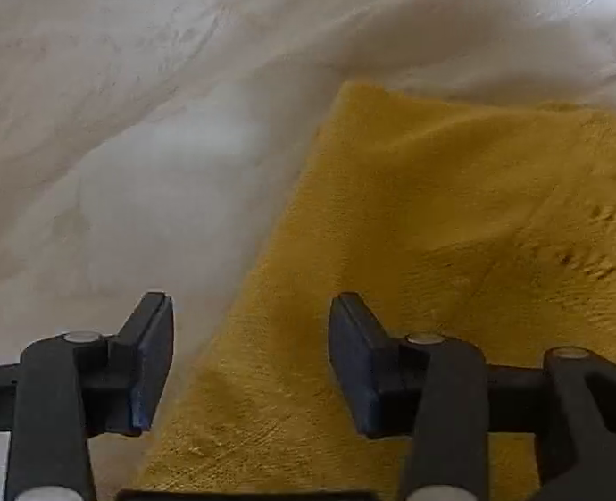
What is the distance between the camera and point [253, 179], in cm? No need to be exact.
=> 23 cm.
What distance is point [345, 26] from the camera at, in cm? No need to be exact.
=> 24 cm.
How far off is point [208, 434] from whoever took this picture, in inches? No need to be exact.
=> 6 in.
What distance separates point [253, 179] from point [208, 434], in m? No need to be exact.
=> 0.10 m.
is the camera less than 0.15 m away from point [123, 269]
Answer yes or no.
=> No.
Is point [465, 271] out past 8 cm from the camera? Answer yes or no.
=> Yes.
